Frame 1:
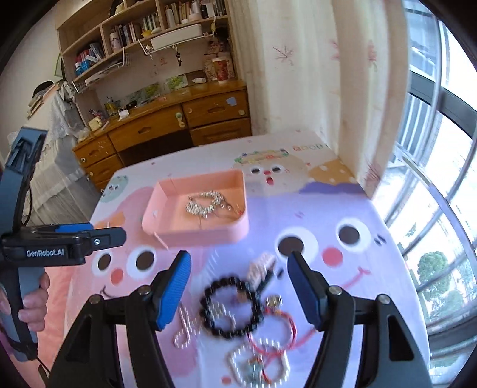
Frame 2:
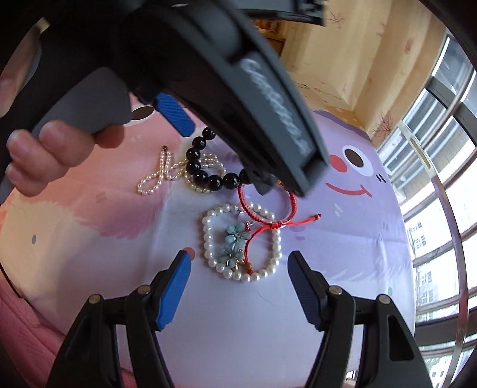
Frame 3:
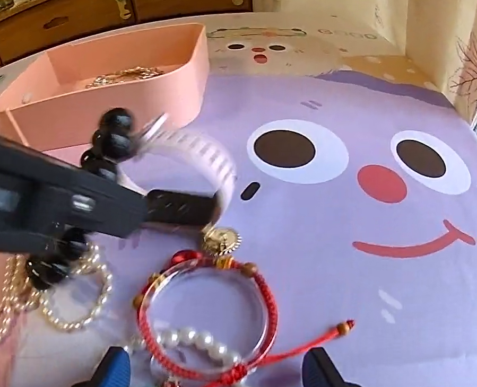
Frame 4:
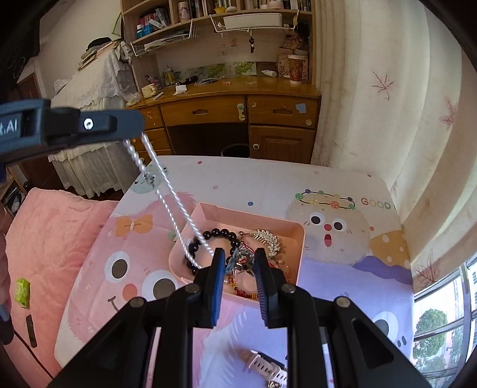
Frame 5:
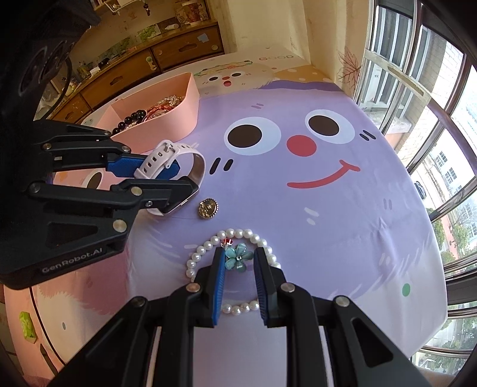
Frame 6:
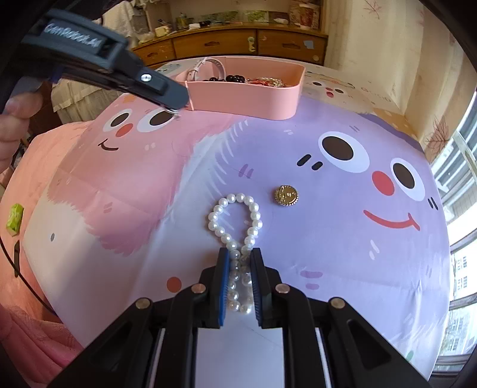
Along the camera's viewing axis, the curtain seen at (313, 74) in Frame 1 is 367 millimeters out.
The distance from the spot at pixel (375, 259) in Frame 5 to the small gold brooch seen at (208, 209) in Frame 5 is 161 millimeters.
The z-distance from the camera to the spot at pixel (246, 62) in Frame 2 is 35 millimeters.
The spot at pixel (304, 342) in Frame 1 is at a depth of 169 millimeters.
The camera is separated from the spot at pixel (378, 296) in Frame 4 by 203 millimeters.
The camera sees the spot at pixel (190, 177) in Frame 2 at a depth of 180 millimeters.
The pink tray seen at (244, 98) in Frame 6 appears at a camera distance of 195 millimeters.
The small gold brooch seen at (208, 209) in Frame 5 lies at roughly 165 millimeters from the camera.
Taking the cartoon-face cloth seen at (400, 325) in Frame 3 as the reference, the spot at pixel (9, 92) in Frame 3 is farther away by 109 millimeters.
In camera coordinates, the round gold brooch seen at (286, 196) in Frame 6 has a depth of 149 millimeters.
